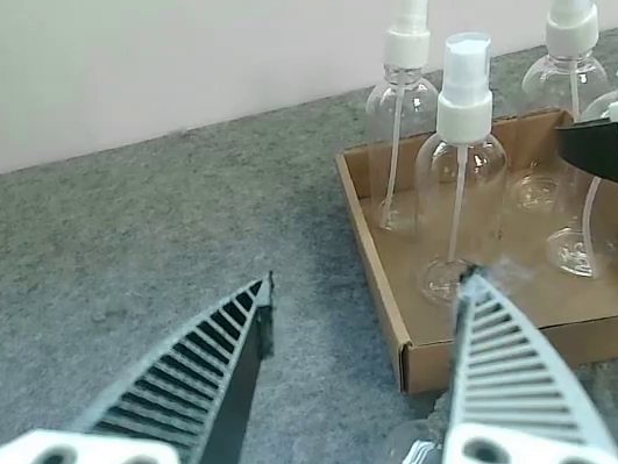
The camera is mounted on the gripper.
<question>Check whether the distance from the camera to the spot at (502, 20) exceeds 0.83 meters.</question>
<answer>No</answer>
<question>What's the depth to the spot at (224, 2)? Tell me briefly.</question>
<answer>Around 0.405 meters.</answer>
<question>For the spot at (45, 325) and the spot at (341, 33), which is farther from the camera? Tell me briefly.</question>
<answer>The spot at (341, 33) is more distant.</answer>
